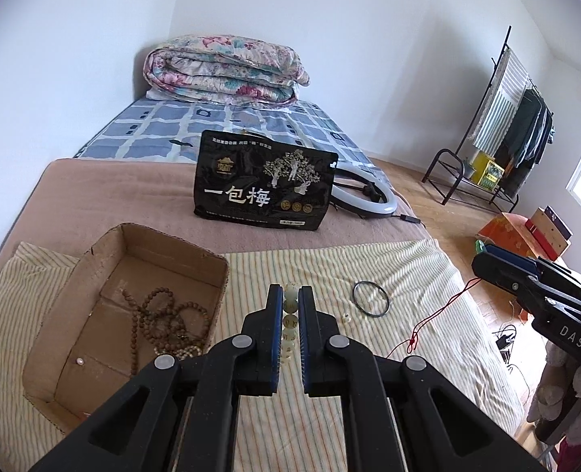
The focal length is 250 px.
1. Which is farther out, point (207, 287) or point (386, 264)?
point (386, 264)
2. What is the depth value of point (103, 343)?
21.0 centimetres
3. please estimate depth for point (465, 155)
175.6 centimetres
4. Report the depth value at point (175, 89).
85.1 centimetres
